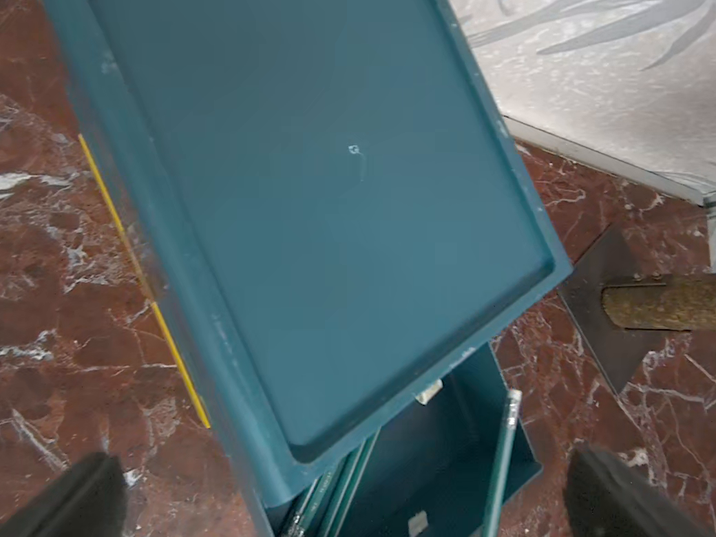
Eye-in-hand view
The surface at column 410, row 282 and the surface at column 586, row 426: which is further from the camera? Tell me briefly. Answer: The surface at column 586, row 426 is deeper.
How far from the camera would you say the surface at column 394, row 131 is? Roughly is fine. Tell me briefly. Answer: Maybe 22 centimeters.
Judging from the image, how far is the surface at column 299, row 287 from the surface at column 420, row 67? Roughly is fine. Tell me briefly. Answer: About 12 centimeters.
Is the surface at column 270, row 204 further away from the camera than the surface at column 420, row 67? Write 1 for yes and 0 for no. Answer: 0
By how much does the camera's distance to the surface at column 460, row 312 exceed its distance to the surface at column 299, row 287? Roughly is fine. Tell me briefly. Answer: Close to 3 centimeters.
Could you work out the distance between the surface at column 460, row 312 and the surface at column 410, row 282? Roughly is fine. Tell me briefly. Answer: Straight line: 3 centimeters.
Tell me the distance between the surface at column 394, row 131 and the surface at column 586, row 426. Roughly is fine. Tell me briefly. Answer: 47 centimeters or so.
